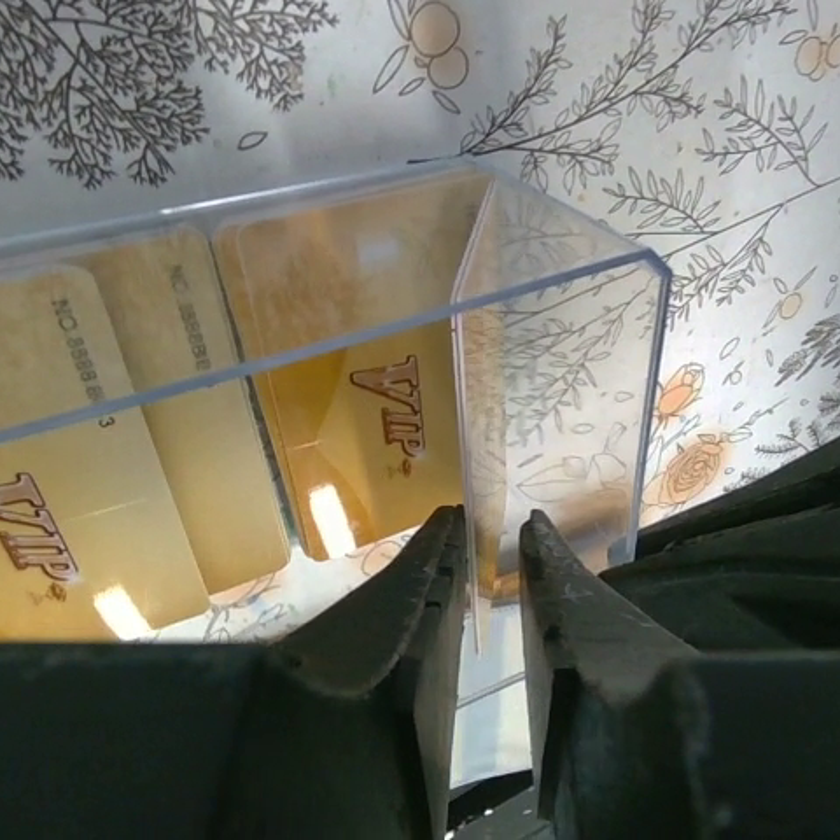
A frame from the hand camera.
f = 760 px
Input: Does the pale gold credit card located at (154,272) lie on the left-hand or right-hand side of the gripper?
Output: left
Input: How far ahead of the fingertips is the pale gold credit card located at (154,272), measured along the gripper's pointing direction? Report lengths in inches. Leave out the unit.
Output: 1.0
